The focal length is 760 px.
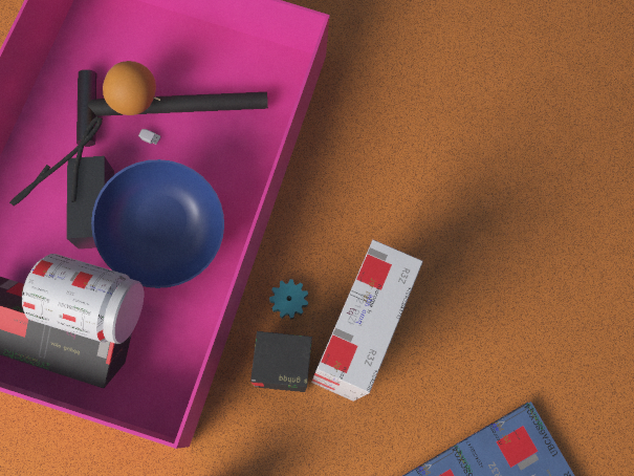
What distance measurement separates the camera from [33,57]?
43.07 inches

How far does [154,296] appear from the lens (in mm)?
1053

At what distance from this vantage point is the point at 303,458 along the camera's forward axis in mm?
1009

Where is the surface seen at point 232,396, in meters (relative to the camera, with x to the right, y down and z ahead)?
(-0.114, 0.213, 1.026)

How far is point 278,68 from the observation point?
3.752 feet

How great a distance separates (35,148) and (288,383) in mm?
517

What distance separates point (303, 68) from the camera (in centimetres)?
114.5

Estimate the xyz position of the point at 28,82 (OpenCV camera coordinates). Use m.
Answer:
(-0.420, -0.227, 1.106)

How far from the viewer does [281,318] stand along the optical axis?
105.4cm

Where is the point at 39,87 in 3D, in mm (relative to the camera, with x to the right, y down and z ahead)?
(-411, -223, 1123)

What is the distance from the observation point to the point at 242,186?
1.096 meters

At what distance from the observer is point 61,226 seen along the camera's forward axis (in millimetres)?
1072

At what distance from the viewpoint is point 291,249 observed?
107.8 cm
